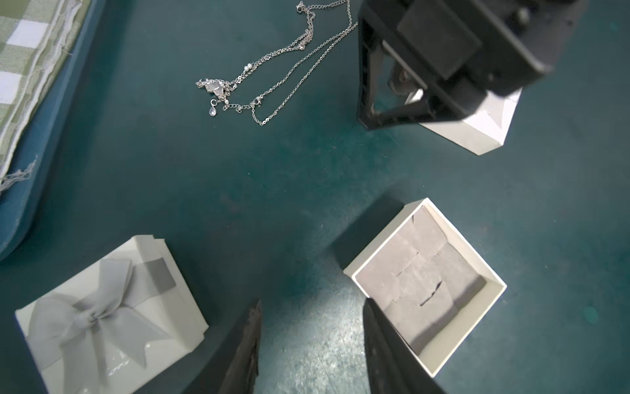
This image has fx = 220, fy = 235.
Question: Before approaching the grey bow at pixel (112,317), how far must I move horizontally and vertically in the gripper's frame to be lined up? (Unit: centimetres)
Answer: 11.1 cm to the left, 2.7 cm down.

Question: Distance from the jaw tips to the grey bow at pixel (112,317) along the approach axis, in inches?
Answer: 0.7 in.

